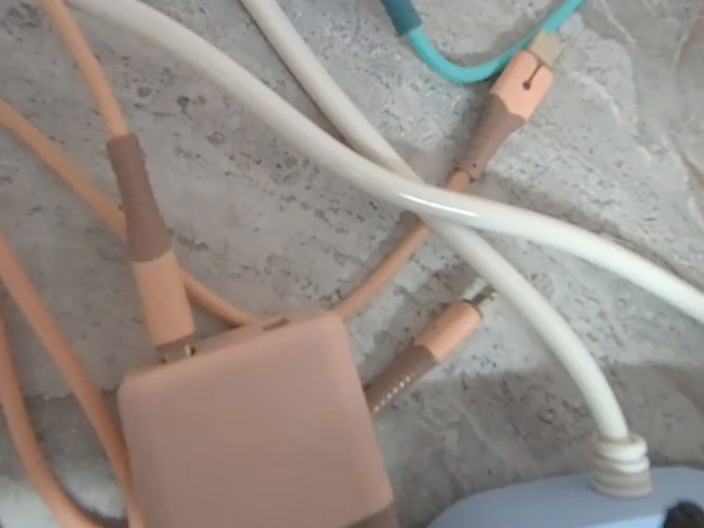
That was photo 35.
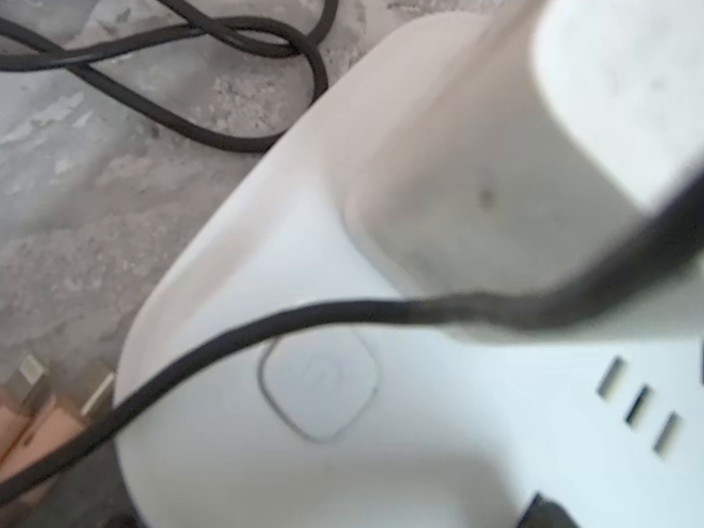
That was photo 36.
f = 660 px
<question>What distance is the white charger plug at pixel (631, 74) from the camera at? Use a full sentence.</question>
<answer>Measured from the camera, the white charger plug at pixel (631, 74) is 50 mm away.</answer>
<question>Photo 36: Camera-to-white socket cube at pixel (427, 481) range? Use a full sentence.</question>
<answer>The z-distance from the camera to the white socket cube at pixel (427, 481) is 101 mm.</answer>
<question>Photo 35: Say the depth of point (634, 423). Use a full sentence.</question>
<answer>From where the picture was taken, point (634, 423) is about 170 mm away.</answer>
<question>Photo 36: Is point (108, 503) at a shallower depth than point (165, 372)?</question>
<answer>no</answer>
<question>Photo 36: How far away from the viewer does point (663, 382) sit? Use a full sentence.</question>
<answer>The estimated depth of point (663, 382) from the camera is 115 mm.</answer>
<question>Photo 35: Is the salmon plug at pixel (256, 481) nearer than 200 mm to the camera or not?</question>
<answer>yes</answer>
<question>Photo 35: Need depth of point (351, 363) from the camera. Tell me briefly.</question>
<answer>Point (351, 363) appears at a camera distance of 122 mm.</answer>
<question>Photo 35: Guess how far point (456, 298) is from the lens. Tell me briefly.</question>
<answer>The camera sees point (456, 298) at a depth of 156 mm.</answer>
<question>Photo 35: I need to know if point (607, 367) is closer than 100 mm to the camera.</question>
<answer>no</answer>
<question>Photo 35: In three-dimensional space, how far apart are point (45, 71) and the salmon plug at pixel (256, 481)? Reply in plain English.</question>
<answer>Straight-line distance, point (45, 71) to the salmon plug at pixel (256, 481): 86 mm.</answer>
